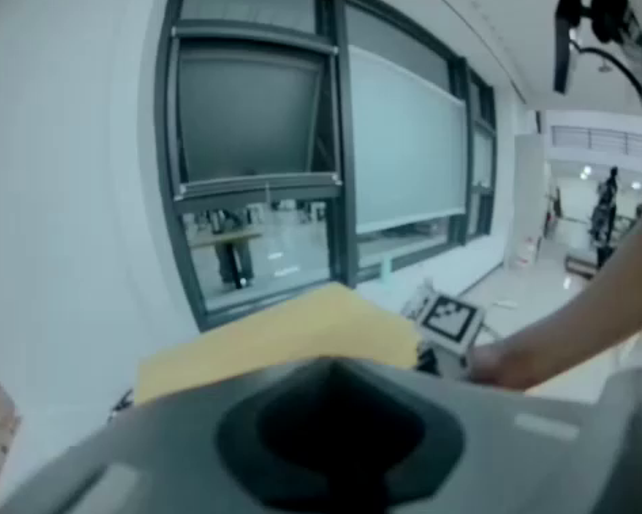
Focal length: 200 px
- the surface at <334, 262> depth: 139.7 cm
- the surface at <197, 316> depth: 92.6 cm
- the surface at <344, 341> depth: 43.7 cm
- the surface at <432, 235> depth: 226.1 cm
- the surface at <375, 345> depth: 41.4 cm
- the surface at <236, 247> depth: 194.2 cm
